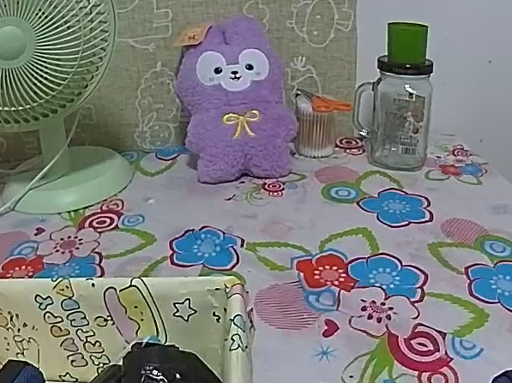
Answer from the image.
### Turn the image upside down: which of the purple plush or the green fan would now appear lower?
the green fan

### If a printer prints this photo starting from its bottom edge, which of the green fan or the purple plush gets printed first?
the purple plush

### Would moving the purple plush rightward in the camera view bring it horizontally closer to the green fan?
no

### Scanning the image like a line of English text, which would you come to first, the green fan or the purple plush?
the green fan

